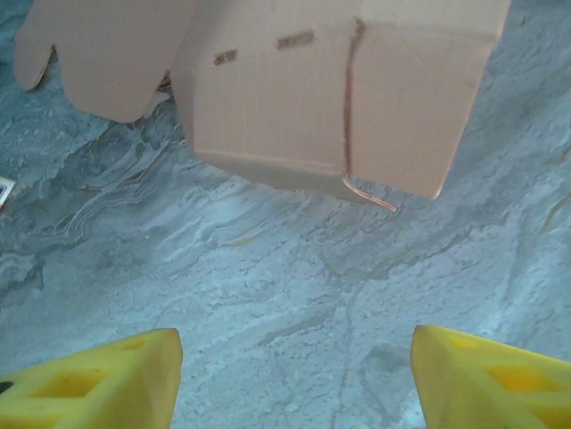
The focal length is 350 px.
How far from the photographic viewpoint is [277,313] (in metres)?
0.20

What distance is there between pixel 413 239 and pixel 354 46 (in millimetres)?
122

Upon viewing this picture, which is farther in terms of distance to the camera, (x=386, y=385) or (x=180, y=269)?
(x=180, y=269)

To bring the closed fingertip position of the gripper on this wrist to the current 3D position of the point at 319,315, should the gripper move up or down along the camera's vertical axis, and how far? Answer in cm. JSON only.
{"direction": "down", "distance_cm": 2.0}

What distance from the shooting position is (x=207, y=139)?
0.543 feet

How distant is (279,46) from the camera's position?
0.13 m

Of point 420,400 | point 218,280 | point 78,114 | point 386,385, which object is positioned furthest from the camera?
point 78,114

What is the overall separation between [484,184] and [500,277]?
0.169 ft

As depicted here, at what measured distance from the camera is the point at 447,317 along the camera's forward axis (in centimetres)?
18.5

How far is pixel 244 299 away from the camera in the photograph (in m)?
0.20

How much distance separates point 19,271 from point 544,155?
0.32 m

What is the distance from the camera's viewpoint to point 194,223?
210 mm

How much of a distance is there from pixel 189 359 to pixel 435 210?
162mm

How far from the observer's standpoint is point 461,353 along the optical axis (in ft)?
0.24

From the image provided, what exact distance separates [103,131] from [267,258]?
0.455 feet

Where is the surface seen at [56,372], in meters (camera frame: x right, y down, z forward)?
(-0.046, 0.031, 0.069)

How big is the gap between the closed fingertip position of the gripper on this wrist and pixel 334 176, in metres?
0.06

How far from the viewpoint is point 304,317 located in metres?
0.19

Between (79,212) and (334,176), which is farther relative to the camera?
(79,212)

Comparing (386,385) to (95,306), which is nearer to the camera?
(386,385)

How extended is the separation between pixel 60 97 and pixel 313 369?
0.24 m

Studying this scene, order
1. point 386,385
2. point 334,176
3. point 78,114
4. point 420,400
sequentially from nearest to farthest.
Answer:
point 420,400, point 334,176, point 386,385, point 78,114

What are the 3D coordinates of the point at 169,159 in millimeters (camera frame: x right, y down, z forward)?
(-76, -35, 220)

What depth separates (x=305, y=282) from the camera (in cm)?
19.7

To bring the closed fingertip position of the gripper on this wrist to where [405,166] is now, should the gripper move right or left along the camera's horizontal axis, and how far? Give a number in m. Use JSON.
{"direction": "right", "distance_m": 0.033}

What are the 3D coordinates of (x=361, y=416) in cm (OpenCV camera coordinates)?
(3.7, 10.5, 18.0)

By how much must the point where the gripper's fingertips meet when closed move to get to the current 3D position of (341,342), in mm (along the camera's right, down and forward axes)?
(26, 34, 95)
